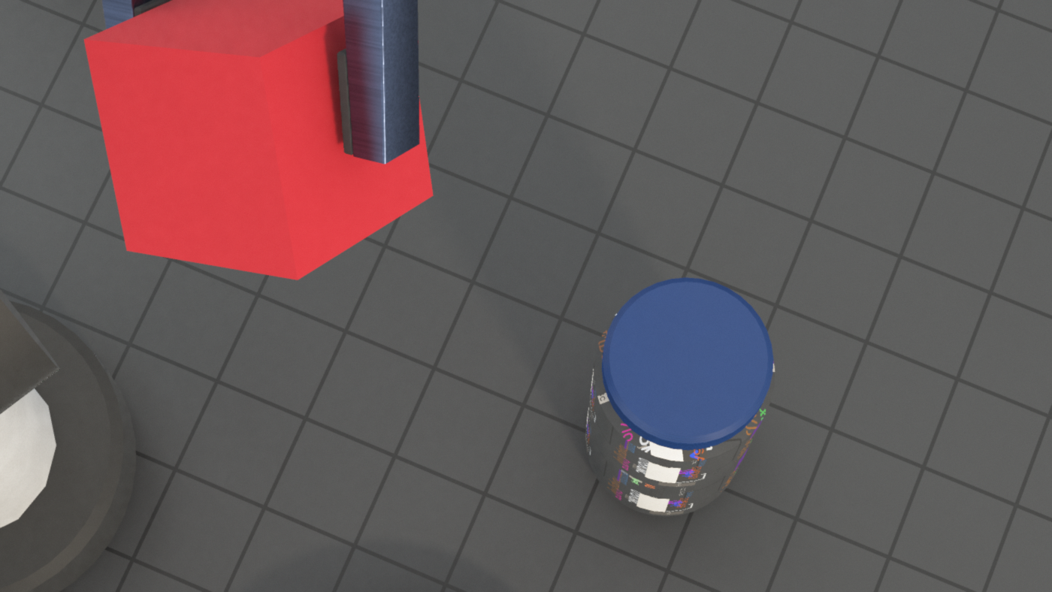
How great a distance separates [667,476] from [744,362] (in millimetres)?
61

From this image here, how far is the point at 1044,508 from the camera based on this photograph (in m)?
0.837

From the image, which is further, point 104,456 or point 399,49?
point 104,456

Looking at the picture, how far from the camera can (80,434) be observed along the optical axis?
2.655ft

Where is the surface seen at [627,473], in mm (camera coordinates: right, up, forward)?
(36, -62, 773)

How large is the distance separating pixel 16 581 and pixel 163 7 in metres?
0.348

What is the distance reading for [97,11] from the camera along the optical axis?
890mm

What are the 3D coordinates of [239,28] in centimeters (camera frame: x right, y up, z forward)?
(-6.3, 5.9, 48.5)

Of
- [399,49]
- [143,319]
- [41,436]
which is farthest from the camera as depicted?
[143,319]

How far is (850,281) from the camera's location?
0.860 m

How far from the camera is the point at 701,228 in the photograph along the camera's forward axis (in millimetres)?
866

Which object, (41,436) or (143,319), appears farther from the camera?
(143,319)

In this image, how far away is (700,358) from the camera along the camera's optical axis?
2.335ft

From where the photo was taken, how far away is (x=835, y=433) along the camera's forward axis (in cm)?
84.5

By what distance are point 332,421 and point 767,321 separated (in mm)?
173

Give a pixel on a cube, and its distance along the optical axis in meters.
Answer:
(240, 137), 0.476 meters

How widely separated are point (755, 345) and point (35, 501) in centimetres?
27.5

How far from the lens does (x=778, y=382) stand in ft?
2.788
